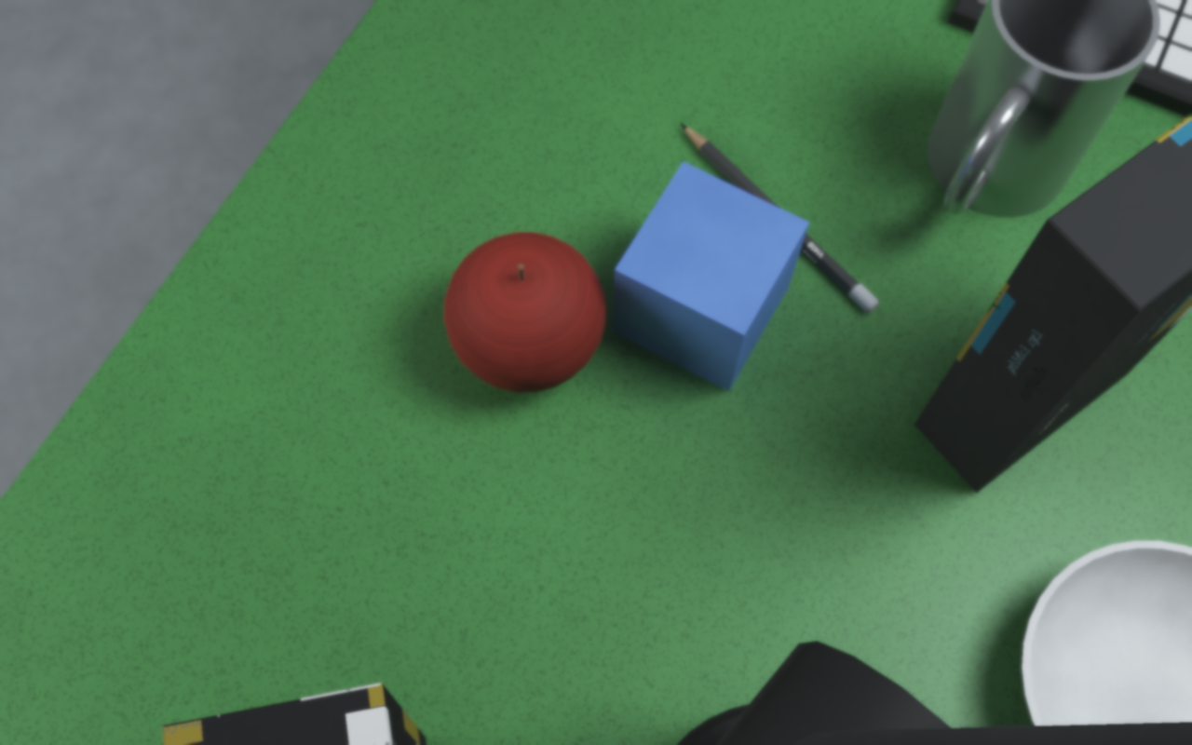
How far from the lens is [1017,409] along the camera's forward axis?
50.4 cm

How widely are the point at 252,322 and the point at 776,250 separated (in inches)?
9.52

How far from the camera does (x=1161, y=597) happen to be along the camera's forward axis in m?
0.548

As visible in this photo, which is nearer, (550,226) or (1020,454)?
(1020,454)

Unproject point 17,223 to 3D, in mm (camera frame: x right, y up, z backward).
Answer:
(-687, 176, -1558)

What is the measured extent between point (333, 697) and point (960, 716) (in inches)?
10.48

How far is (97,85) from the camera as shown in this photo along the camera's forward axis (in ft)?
5.367

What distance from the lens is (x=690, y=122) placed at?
25.63 inches

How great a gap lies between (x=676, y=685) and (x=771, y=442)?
0.381 feet

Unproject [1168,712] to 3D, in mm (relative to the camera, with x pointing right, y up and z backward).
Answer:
(234, -139, -536)

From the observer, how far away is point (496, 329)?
0.541m

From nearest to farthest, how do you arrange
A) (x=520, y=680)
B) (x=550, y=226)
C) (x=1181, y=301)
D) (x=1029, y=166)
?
(x=1181, y=301), (x=520, y=680), (x=1029, y=166), (x=550, y=226)

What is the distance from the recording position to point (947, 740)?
0.290m

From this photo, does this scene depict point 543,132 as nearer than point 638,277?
No

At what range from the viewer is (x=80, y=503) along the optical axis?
22.49 inches

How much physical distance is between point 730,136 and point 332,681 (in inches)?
12.54

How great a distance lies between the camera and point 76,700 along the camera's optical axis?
538mm

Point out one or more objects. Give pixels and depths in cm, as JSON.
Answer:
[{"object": "block", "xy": [706, 275], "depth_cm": 54.9}, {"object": "pencil", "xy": [809, 243], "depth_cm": 61.6}]
